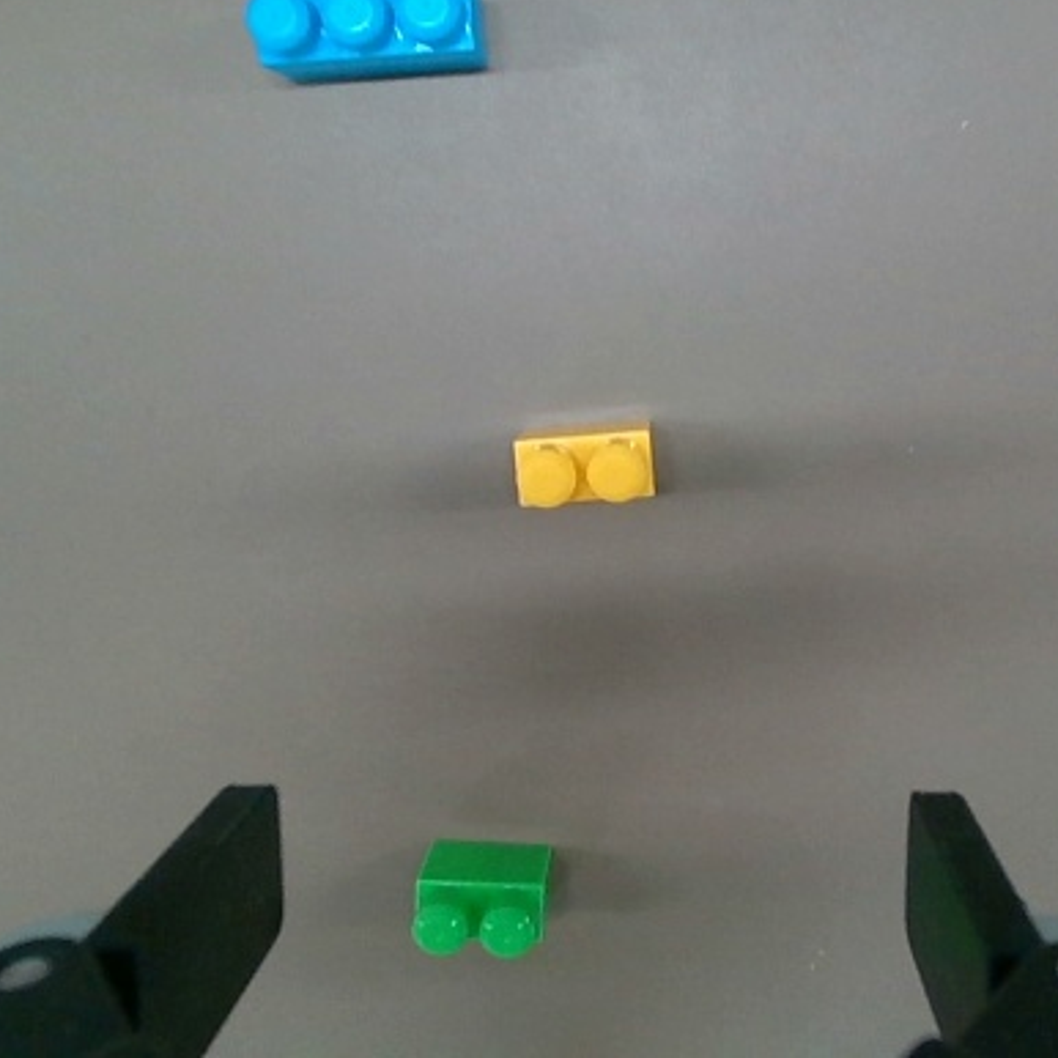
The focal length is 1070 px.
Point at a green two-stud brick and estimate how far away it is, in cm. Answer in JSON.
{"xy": [486, 892], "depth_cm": 51.5}
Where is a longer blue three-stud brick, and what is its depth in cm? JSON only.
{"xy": [363, 26], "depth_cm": 44.4}
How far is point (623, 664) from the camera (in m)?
0.538
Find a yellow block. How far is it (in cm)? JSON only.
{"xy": [585, 470], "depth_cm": 48.6}
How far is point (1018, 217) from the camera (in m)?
0.506
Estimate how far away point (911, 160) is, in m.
0.501
